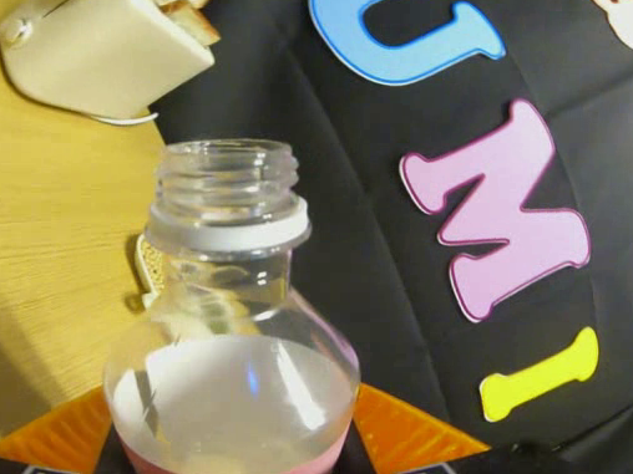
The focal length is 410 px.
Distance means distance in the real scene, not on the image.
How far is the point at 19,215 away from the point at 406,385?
719 millimetres

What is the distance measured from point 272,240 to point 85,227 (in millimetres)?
317

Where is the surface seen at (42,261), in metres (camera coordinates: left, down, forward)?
(0.204, 0.026, 0.259)

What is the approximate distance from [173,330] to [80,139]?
1.301 ft

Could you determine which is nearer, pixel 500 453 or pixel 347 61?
pixel 500 453

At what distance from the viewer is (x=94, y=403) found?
0.355ft

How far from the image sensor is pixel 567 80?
61.9 cm

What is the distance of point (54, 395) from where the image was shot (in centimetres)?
20.8

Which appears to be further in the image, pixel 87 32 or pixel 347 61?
pixel 347 61

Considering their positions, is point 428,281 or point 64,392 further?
point 428,281

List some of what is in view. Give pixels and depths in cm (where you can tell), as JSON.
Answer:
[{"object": "cream toaster", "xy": [100, 41], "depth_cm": 28.2}, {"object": "clear uncapped bottle", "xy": [232, 368]}, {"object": "pale round coaster", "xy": [146, 264], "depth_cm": 37.9}]

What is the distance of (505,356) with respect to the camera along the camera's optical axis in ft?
2.35

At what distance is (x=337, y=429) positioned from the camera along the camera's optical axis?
0.09 metres

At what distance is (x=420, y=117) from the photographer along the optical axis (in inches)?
25.39

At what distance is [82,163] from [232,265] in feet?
1.23

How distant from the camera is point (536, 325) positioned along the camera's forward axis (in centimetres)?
70.4

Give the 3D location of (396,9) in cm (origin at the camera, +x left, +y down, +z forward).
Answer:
(-16.3, -45.2, 60.9)

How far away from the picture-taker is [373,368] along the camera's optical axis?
72.9 centimetres
